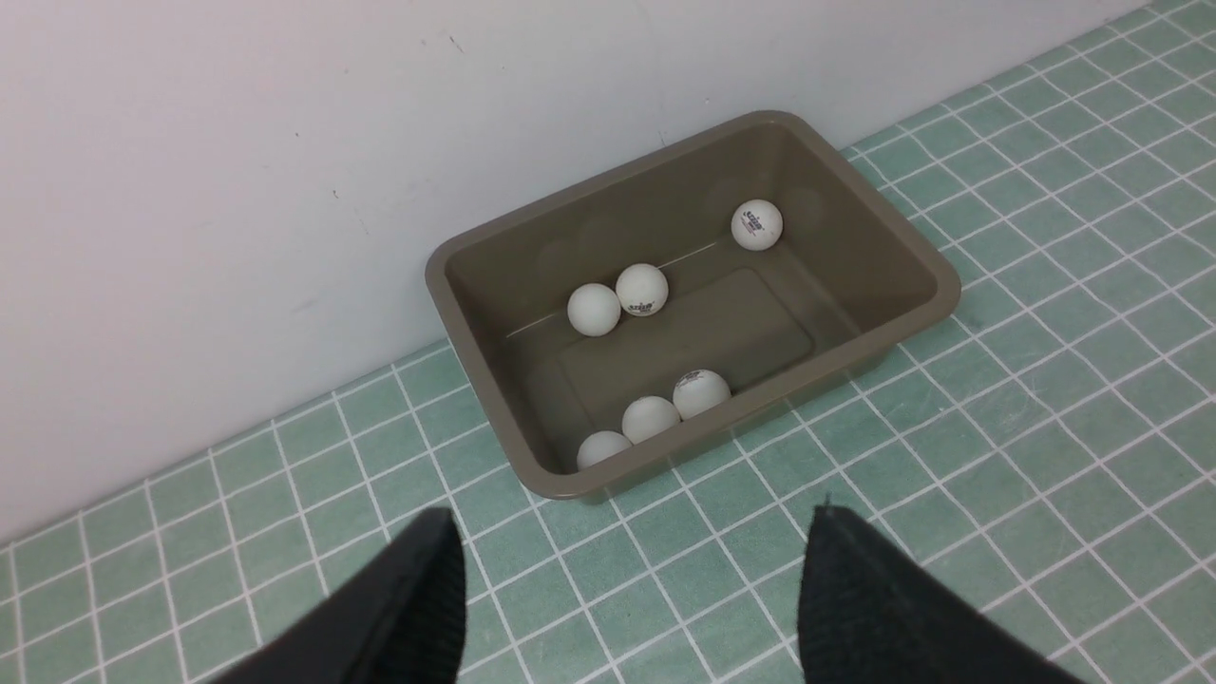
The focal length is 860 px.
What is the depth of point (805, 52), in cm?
65.5
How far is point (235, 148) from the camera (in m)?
0.489
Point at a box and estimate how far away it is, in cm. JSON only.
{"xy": [854, 247], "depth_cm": 61.6}
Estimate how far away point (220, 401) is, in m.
0.622
